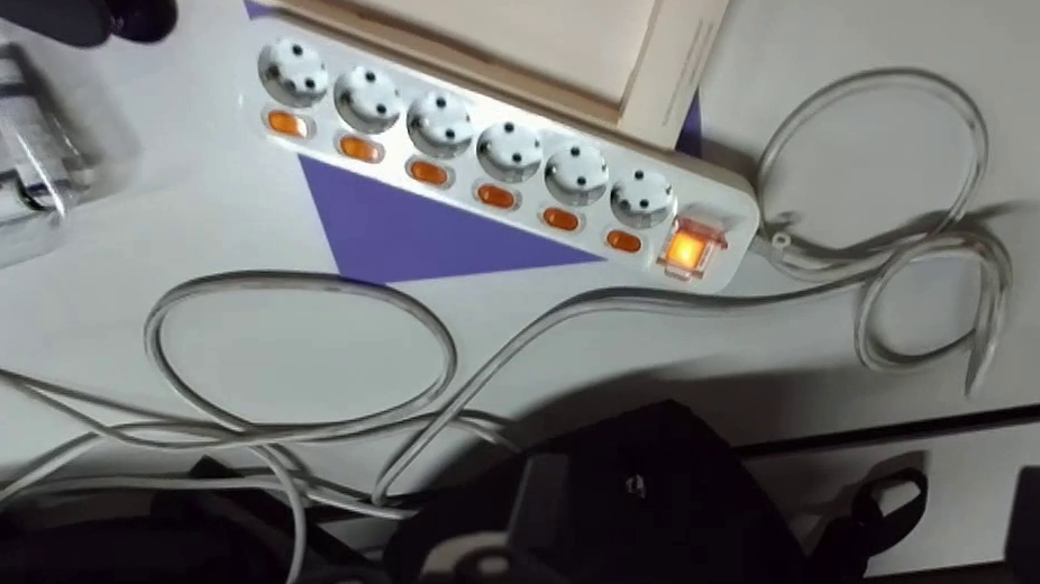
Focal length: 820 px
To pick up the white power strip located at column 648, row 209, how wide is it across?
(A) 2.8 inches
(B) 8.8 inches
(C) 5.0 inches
(A)

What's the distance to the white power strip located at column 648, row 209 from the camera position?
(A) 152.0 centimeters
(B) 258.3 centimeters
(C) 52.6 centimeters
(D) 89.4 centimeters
(C)

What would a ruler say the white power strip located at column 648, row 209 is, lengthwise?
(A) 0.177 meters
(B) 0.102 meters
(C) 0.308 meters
(C)

